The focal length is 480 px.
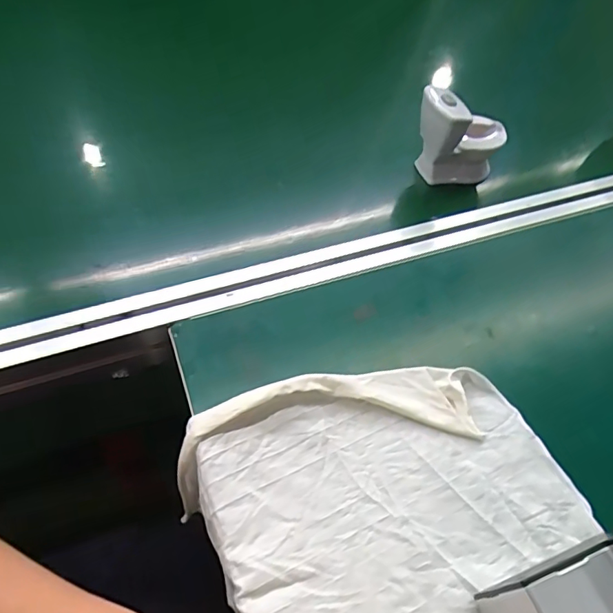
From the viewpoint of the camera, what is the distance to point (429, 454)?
36.8cm

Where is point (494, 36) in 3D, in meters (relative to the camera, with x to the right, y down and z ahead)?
(0.513, -0.738, 1.323)

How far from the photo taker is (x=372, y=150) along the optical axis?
148.3cm

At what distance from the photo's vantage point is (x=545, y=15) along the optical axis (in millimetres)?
1382

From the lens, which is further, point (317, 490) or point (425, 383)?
point (425, 383)

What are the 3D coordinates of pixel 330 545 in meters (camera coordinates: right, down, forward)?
(0.017, 0.163, 0.330)

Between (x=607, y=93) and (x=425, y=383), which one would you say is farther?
(x=607, y=93)

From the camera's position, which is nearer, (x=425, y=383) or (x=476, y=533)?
(x=476, y=533)

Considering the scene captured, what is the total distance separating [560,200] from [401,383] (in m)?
0.325

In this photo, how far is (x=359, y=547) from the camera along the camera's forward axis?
0.330 m

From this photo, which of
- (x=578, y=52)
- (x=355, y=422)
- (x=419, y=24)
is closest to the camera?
(x=355, y=422)

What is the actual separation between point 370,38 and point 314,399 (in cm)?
101.7

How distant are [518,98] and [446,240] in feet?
4.270

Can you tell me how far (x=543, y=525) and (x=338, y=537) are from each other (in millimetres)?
148

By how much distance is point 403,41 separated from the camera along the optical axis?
1.110 metres

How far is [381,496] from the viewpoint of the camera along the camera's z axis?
350mm

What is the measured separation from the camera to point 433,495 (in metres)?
0.351

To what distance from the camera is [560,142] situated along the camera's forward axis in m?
1.710

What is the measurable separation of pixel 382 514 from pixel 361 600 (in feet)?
0.183

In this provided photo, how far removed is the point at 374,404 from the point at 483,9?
1.240 metres

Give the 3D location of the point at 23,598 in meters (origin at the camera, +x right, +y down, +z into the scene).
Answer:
(-0.161, 0.166, 0.276)

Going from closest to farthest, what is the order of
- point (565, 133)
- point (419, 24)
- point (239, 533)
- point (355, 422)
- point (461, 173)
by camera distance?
point (239, 533) < point (355, 422) < point (461, 173) < point (419, 24) < point (565, 133)

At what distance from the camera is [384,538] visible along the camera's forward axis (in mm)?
333
